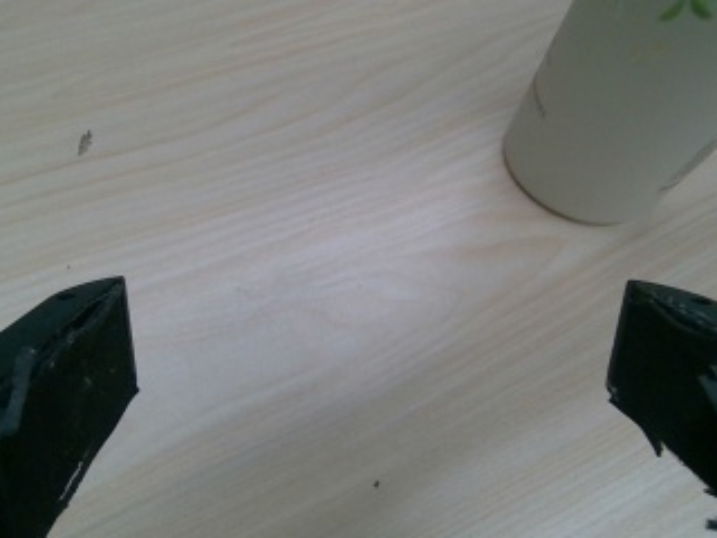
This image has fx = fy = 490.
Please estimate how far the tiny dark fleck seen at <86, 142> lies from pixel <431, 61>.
19.5 cm
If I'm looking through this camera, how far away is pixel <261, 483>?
17.2 cm
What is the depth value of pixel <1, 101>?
24.6 cm
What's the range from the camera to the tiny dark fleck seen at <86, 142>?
23.7 cm
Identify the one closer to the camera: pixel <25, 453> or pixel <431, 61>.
Pixel <25, 453>
